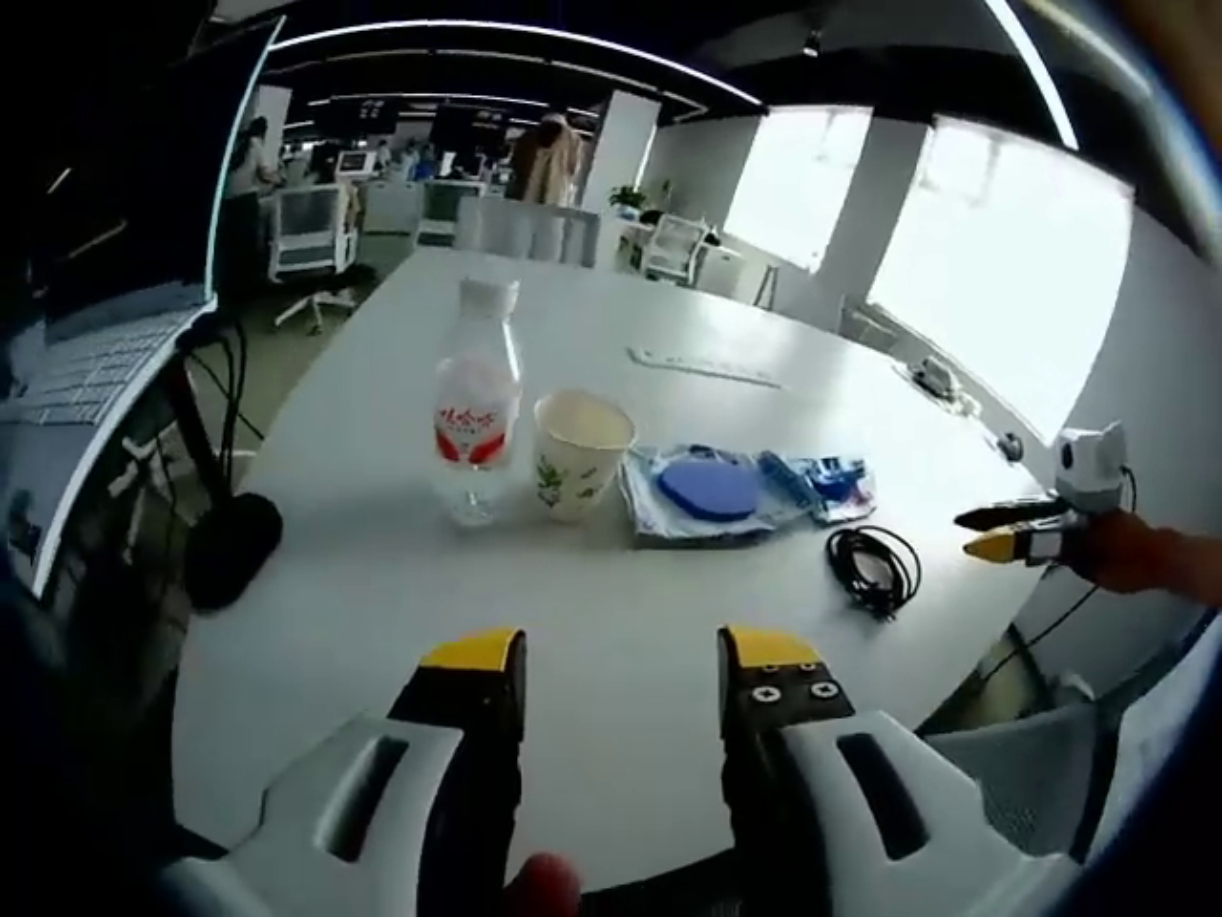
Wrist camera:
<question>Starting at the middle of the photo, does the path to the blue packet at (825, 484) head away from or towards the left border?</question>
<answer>away from</answer>
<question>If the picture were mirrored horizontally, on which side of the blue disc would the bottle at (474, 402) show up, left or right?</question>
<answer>right</answer>
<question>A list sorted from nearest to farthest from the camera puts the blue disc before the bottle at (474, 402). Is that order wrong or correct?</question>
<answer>wrong</answer>
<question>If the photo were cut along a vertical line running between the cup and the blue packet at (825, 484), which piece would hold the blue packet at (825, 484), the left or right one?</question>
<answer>right</answer>
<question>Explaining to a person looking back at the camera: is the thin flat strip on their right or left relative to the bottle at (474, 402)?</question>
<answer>left</answer>
